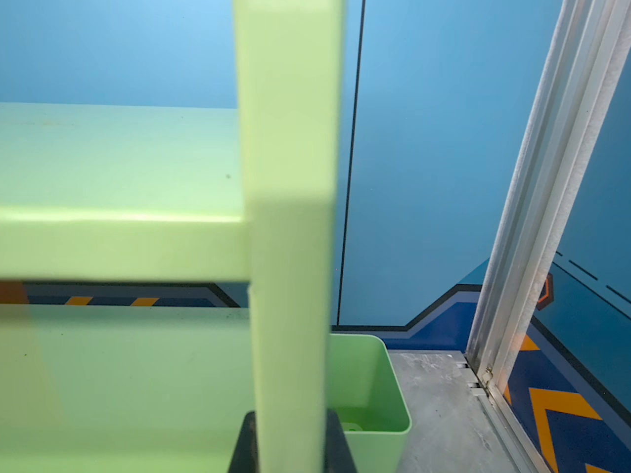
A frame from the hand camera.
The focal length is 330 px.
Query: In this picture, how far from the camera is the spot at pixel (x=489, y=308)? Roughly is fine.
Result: ~17 inches
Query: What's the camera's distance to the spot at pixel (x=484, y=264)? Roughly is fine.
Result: ~17 inches
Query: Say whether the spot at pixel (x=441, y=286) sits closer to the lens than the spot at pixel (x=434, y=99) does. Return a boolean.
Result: False
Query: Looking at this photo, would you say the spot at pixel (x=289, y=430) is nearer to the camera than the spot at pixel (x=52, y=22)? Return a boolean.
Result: True
